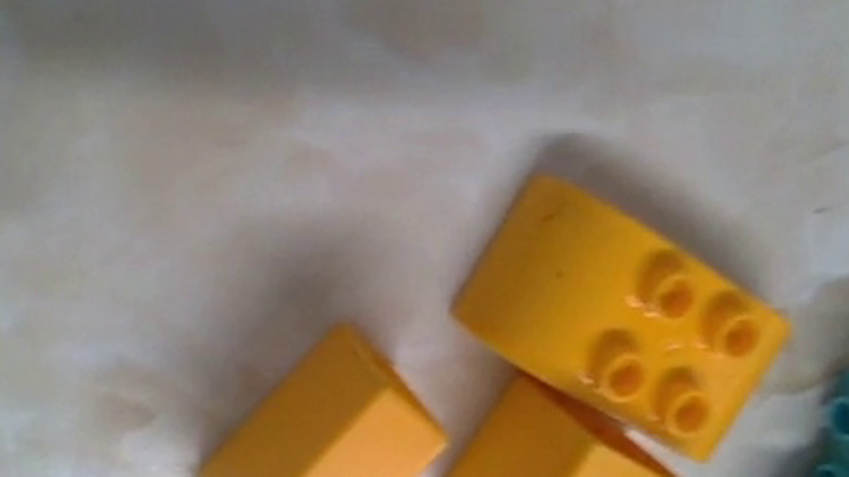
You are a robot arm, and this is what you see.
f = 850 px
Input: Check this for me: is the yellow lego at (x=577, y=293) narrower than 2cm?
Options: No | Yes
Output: No
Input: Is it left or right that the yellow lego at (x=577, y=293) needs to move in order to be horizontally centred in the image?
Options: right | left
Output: left
